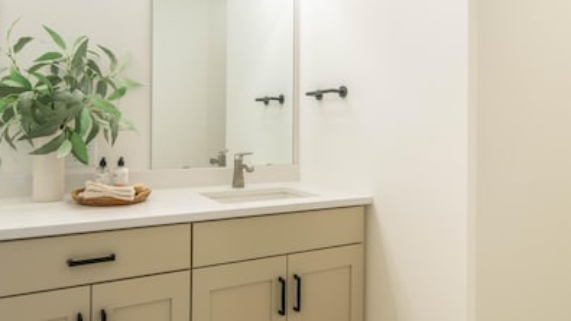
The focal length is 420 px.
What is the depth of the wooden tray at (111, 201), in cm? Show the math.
Endpoints: (72, 197), (150, 193)
True span ≈ 28.3 cm
Apparent span = √((150 - 72)² + (197 - 193)²) = 78 px
Distance = focal length · true span / apparent span = 420 · 28.3 / 78 = 152.4 cm
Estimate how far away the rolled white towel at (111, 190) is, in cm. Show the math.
Endpoints: (83, 189), (136, 192)
True span ≈ 19.2 cm
Apparent span = √((136 - 83)² + (192 - 189)²) = 53 px
Distance = focal length · true span / apparent span = 420 · 19.2 / 53 = 152.2 cm
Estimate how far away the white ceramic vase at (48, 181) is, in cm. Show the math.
Endpoints: (48, 154), (48, 202)
True span ≈ 18.7 cm
Apparent span = 202 - 154 = 48 px
Distance = focal length · true span / apparent span = 420 · 18.7 / 48 = 163.6 cm
